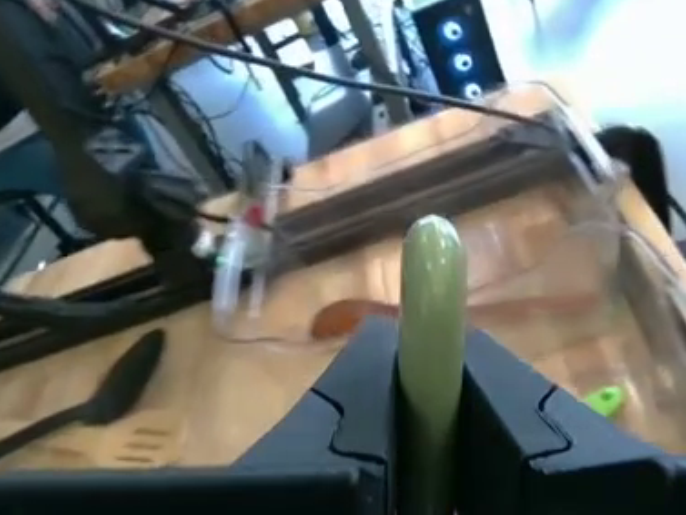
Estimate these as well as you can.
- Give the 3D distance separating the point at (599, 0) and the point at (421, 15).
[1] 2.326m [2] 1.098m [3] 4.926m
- 2
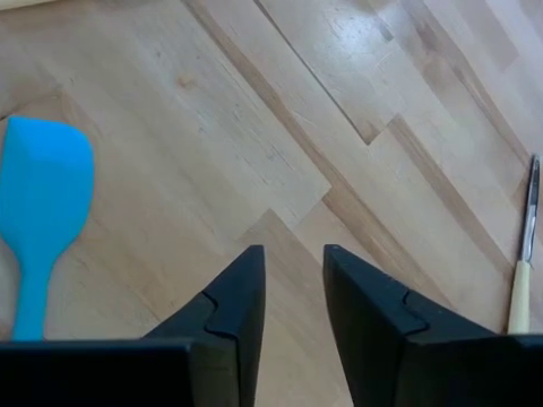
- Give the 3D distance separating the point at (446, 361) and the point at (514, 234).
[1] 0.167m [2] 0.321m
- 2
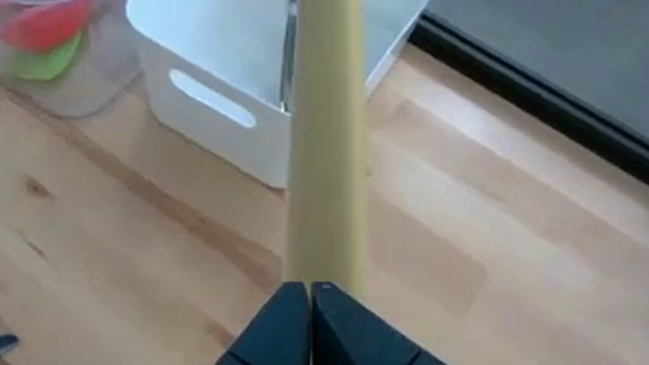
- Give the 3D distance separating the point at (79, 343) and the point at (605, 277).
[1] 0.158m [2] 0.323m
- 2
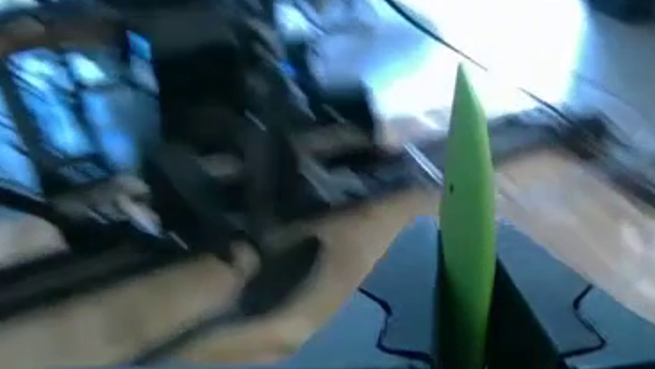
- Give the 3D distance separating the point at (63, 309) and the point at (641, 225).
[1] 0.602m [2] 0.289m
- 1
